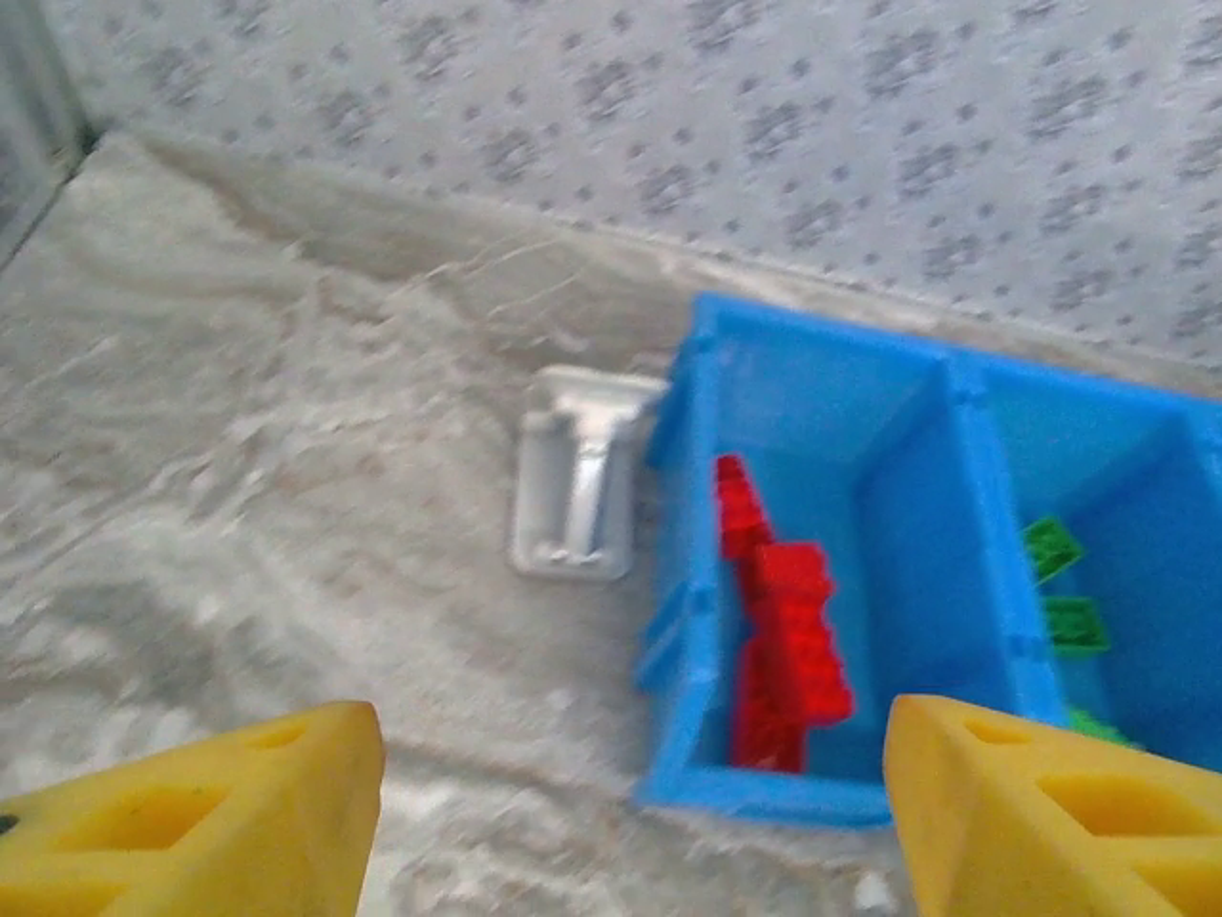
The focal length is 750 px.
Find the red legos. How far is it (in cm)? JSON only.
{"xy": [783, 640], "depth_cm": 37.1}
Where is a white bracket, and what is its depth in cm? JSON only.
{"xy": [577, 472], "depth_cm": 38.7}
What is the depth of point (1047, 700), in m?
0.31
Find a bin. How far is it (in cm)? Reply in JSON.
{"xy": [841, 791], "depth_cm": 32.7}
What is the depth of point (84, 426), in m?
0.40
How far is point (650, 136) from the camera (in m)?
0.52
